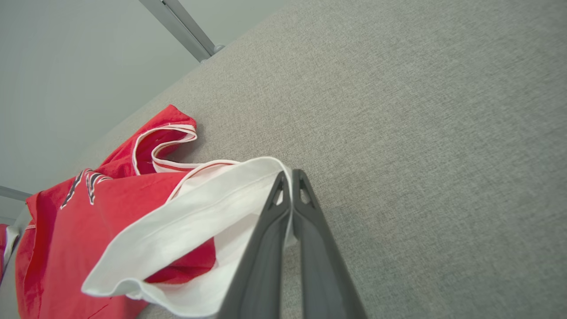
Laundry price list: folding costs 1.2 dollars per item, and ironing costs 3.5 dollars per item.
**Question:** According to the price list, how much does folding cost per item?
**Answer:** 1.2 dollars

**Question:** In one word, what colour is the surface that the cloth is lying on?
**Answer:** Grey

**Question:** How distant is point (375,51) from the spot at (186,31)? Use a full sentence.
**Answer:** The estimated distance from point (375,51) to the spot at (186,31) is 547 mm.

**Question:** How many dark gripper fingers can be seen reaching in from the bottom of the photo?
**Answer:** Two gripper fingers can be seen.

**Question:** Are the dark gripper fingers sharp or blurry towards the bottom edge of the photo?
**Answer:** They are blurry towards the bottom edge.

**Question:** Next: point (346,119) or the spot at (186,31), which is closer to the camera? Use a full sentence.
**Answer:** Of the spot at (186,31) and point (346,119), the one nearer the lens is point (346,119).

